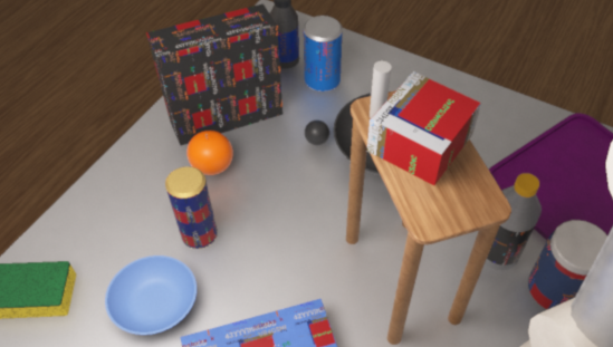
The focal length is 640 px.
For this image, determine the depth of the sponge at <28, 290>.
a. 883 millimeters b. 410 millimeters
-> a
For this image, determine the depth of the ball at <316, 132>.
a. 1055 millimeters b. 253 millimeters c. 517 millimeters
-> a
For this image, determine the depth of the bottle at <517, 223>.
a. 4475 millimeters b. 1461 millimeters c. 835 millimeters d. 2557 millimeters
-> c
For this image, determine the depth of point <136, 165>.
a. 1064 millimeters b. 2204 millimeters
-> a
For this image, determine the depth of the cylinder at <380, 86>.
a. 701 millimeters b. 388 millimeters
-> a
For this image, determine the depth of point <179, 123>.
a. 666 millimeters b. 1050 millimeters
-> b
